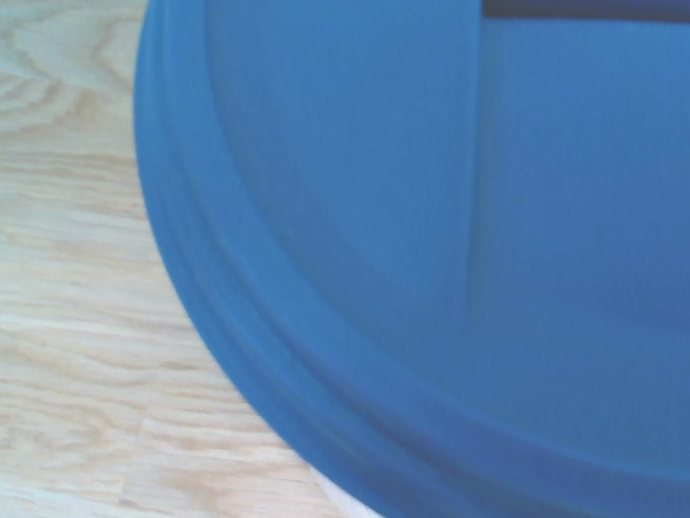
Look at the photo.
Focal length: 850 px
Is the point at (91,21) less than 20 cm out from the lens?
no
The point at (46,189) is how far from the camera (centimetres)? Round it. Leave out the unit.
32
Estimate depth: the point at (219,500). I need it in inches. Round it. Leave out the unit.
11
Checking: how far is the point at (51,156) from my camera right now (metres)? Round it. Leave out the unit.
0.33
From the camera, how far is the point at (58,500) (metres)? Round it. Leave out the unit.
0.29
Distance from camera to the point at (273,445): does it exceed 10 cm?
yes
